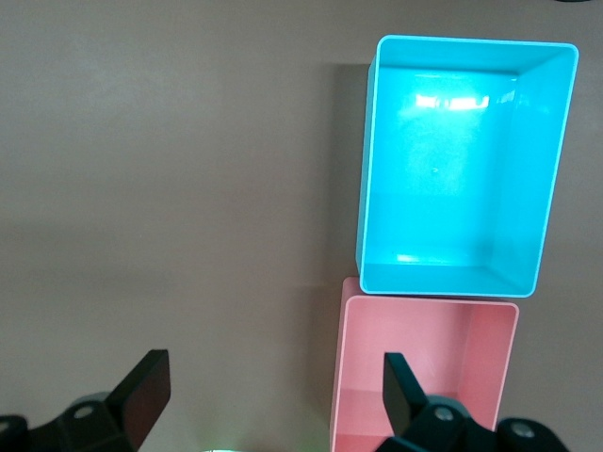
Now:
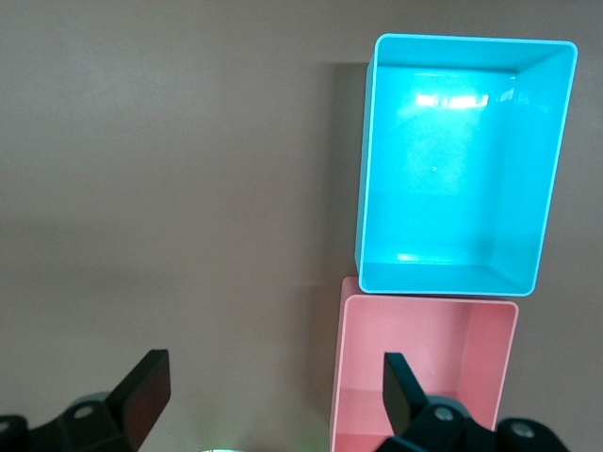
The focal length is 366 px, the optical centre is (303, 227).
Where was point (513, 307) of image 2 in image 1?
[513, 308]
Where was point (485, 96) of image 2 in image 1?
[486, 98]
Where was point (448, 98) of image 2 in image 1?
[449, 99]
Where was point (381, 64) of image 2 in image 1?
[382, 65]
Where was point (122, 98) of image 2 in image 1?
[123, 98]
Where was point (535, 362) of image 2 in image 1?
[535, 363]
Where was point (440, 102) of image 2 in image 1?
[441, 103]
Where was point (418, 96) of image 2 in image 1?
[419, 97]
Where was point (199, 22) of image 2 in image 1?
[201, 22]
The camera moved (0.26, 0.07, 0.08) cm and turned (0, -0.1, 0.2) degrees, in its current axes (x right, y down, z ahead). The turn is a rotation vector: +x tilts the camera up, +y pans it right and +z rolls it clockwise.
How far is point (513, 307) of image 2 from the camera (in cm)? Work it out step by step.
Same point in image 1: (513, 308)
Lens distortion: small
Corrected for the turn = (513, 308) rotated by (0, 0.1, -0.2) degrees = (514, 307)
Disparity in x = 514 - 513 = 1 px, too small to triangulate
Depth ≈ 50.3 cm
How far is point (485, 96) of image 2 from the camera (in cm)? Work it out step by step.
Same point in image 1: (486, 98)
Lens distortion: small
Corrected for the turn = (486, 98) rotated by (0, 0.1, -0.2) degrees = (486, 97)
Disparity in x = 486 - 485 = 1 px, too small to triangulate
Depth ≈ 52.8 cm
